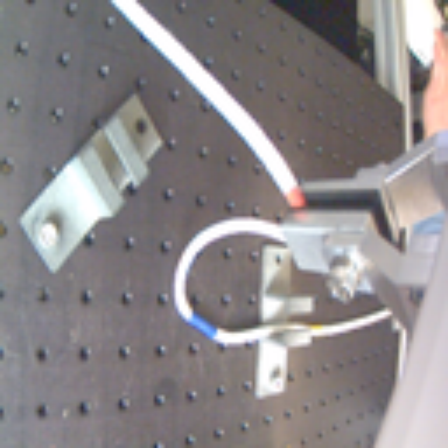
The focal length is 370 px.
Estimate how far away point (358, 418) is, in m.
0.370
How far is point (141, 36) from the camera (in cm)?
22.2
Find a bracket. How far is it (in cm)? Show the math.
Position in the image: (89, 190)
Endpoints: (36, 243), (152, 127)
Size in pixels = √((152 - 36)² + (243 - 127)²) = 164 px
Real size ≈ 8.7 cm
Depth = focal length × real size / size in pixels = 370 × 8.7 / 164 = 19.6 cm
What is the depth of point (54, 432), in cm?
18.4
